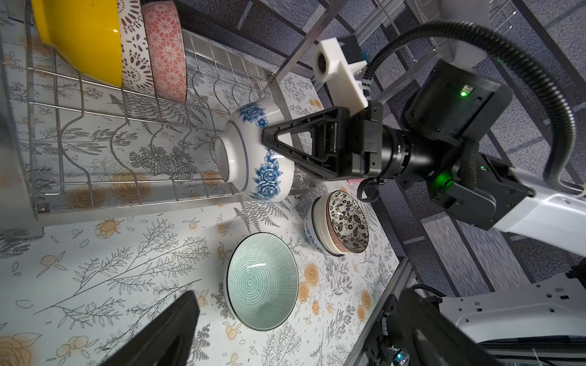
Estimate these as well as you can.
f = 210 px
How far does the hand need to go straight ahead to be even with the blue-and-white bowl located at (254, 158), in cm? Reply in plain English. -> 12.9 cm along the approach axis.
Compute the lateral displacement of the blue-and-white bowl located at (254, 158) from the center of the fingertips. Use cm. Reply in plain English. -> 4.1 cm left, approximately.
To aim straight at the blue-and-white bowl located at (254, 158), how far up or down in the gripper's own frame should the gripper travel, in cm? Reply in plain English. -> Approximately 1.6 cm up.
